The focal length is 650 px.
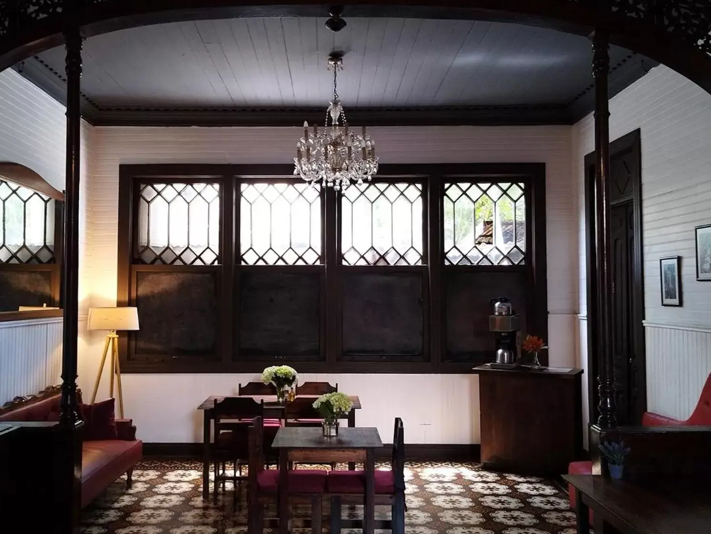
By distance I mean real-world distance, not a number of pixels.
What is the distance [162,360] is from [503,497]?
3.89 m

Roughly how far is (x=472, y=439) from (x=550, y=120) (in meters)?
3.67

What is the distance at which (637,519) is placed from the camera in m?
2.72

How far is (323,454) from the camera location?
428cm

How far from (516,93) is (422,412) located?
11.7 ft

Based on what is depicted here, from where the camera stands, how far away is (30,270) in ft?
18.4

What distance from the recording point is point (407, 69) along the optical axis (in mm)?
6099

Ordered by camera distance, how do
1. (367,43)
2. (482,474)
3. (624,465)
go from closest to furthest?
(624,465) → (367,43) → (482,474)

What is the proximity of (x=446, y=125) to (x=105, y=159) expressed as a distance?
154 inches

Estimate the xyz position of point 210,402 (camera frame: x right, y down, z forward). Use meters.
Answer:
(-1.32, 1.24, 5.92)

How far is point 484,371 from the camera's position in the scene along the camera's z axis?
22.2ft

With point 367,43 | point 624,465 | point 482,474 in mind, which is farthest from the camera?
point 482,474

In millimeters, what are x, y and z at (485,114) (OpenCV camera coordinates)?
(1472, -1715, 7378)

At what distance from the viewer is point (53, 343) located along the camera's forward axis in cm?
620

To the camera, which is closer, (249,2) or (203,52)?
(249,2)

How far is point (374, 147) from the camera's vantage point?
5.69 metres

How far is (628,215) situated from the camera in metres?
6.20

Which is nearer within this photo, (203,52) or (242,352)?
(203,52)

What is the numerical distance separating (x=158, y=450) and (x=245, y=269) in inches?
87.3

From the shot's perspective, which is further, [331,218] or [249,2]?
[331,218]

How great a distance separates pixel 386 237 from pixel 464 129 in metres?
1.52

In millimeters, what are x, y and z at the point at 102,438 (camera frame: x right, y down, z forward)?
(-2268, 1534, 5790)

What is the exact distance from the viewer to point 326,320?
7.32m
